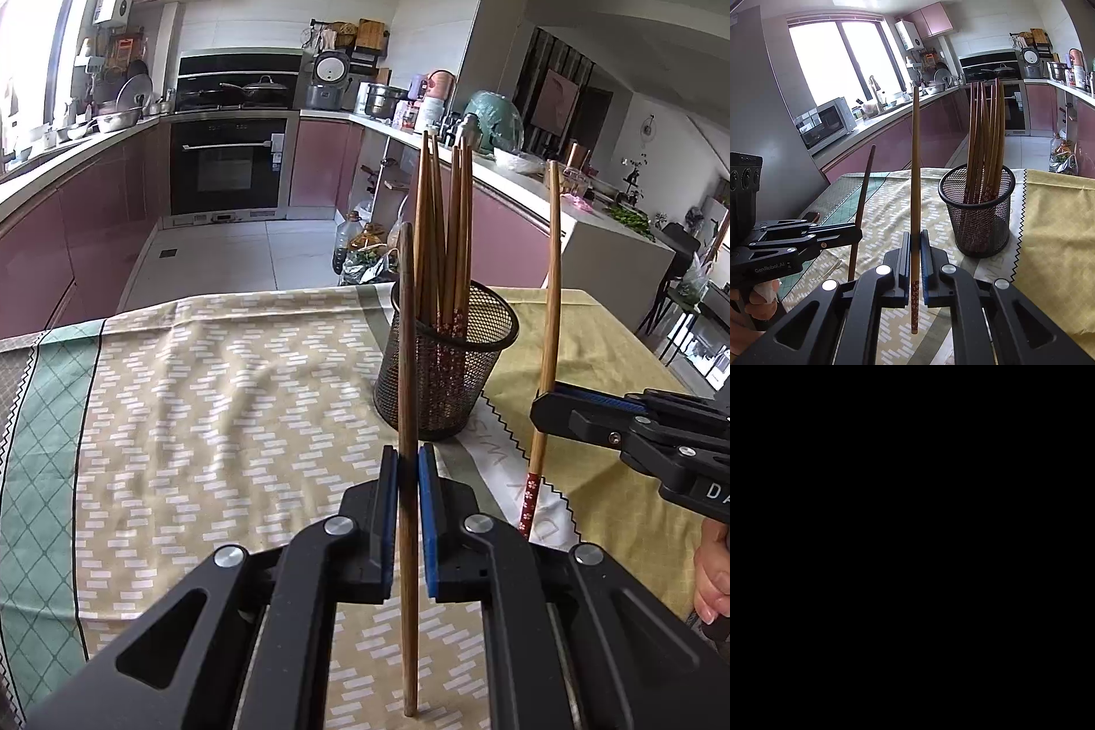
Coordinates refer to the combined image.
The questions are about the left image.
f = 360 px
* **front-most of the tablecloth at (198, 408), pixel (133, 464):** pixel (133, 464)
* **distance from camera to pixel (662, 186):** 130.6 inches
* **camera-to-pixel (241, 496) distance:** 8.3 inches
